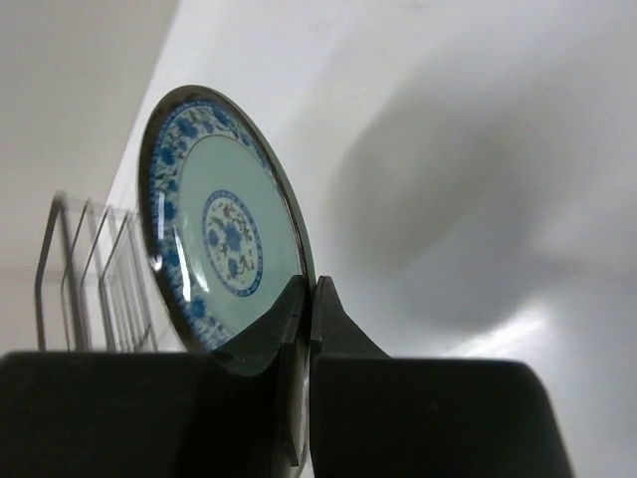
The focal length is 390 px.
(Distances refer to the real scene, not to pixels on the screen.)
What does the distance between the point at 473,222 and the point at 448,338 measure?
0.215 ft

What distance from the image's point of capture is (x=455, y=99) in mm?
220

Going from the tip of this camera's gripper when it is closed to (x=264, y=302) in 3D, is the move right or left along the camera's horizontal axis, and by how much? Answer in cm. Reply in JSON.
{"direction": "left", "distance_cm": 2.4}

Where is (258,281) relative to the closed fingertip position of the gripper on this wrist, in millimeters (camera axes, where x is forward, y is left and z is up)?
(38, 27, -3)

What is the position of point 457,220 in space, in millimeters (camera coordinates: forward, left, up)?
(214, -71, 9)

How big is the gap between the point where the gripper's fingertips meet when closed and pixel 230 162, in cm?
7.5

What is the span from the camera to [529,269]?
18.8 centimetres

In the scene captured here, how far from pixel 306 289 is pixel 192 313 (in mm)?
121

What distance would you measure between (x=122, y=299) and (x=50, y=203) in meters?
0.233

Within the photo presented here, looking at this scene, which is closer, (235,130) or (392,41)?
(235,130)

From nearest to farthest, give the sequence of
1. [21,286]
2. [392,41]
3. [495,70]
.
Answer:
[495,70]
[392,41]
[21,286]

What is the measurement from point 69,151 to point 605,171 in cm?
72.4

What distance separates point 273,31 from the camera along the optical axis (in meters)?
0.356

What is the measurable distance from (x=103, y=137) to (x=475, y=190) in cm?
63.8

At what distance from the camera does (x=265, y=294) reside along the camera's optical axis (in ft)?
0.604

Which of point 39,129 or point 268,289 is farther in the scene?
point 39,129

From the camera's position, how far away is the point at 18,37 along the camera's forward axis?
478mm

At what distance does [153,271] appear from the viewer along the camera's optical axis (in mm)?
231

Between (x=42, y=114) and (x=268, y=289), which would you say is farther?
(x=42, y=114)

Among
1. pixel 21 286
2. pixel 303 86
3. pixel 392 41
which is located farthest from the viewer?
pixel 21 286

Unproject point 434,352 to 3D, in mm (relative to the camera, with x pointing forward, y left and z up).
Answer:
(224, -62, -67)

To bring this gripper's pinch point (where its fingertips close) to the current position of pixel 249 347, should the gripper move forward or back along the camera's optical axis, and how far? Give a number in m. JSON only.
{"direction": "back", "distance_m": 0.068}

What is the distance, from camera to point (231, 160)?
0.183 meters

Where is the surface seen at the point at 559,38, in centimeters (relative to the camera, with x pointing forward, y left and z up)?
(18.1, -10.9, 9.3)

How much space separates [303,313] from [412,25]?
212mm

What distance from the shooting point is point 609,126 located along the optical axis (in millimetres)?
166

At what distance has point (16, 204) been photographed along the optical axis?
0.676m
